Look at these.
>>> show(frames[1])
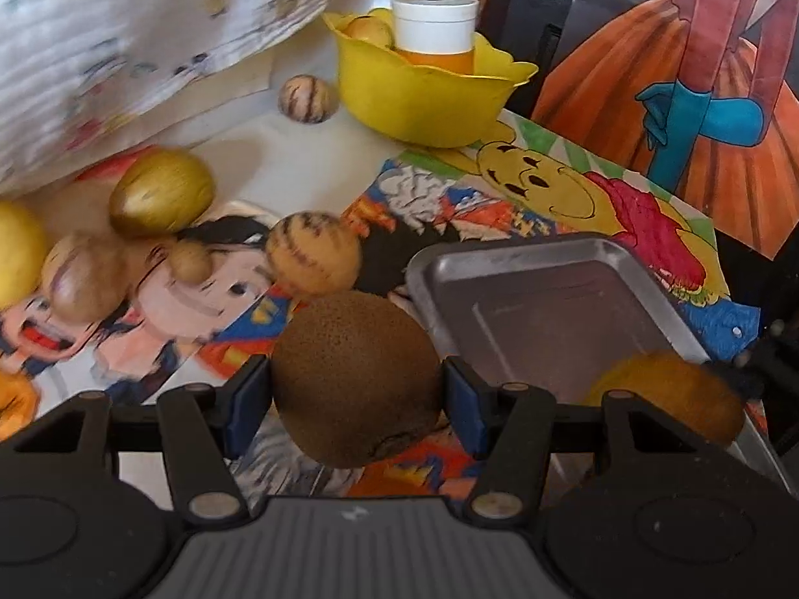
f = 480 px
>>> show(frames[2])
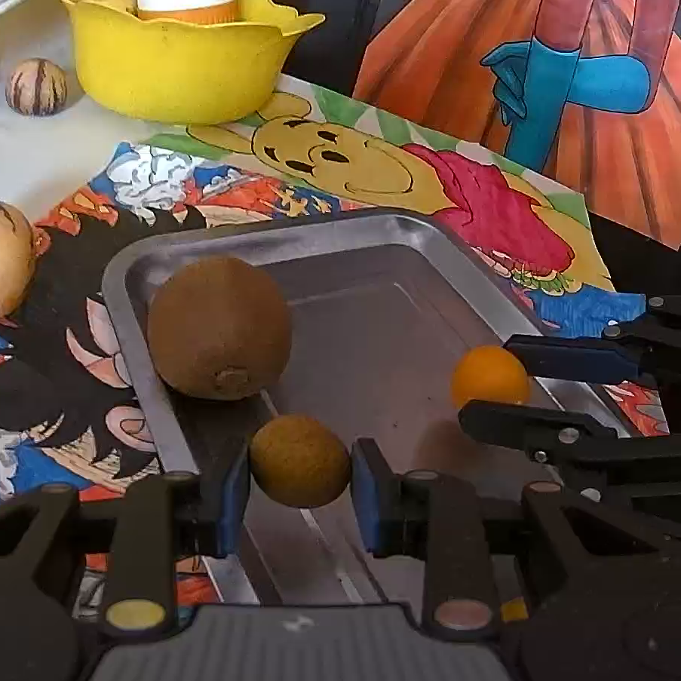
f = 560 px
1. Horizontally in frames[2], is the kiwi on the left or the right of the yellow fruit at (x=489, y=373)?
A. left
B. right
A
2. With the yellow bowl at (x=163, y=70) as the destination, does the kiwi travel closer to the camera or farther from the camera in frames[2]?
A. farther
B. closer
A
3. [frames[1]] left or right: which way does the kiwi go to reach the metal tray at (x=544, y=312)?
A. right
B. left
A
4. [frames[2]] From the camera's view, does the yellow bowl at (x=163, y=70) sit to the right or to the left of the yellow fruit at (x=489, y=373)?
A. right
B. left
B
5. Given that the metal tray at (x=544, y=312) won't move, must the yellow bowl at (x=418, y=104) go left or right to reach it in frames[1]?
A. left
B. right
B
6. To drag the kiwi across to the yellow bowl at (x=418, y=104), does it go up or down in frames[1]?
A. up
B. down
A
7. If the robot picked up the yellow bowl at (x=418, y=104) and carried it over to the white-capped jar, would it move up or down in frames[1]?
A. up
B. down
A
